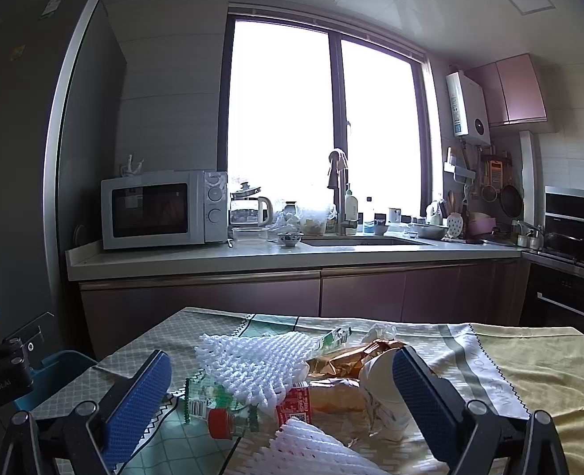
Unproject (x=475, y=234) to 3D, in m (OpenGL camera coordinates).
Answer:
(1.280, 0.066, -1.600)

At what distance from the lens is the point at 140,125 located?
1.085m

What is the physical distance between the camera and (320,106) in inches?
58.91

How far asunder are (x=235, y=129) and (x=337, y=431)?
143.4 centimetres

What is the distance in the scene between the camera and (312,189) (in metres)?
1.504

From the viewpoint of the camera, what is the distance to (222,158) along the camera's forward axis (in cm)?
130.1

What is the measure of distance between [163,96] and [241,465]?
1.423 m

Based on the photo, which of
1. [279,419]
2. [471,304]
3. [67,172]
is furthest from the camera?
[471,304]

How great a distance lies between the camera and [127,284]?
2.079 ft

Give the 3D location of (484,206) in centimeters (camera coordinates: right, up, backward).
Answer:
(151.7, 30.5, -176.6)

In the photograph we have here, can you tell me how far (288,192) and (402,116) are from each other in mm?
1046

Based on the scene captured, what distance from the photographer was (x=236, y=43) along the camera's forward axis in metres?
1.307

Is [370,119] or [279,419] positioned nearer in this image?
[279,419]

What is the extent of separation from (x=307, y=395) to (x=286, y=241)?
731 mm

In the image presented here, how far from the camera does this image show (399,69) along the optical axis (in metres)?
1.666

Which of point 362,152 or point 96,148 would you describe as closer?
point 96,148

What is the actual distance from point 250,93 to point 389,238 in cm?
110.3

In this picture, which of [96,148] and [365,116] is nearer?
[96,148]

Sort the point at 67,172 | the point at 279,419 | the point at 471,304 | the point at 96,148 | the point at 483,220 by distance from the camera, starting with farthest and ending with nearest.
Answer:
the point at 483,220 → the point at 471,304 → the point at 96,148 → the point at 67,172 → the point at 279,419

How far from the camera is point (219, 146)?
1.258 m

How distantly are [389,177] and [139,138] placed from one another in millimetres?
1482

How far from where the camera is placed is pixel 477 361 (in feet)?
1.053

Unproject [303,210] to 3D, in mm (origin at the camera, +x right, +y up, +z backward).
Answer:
(56, 131, -1327)
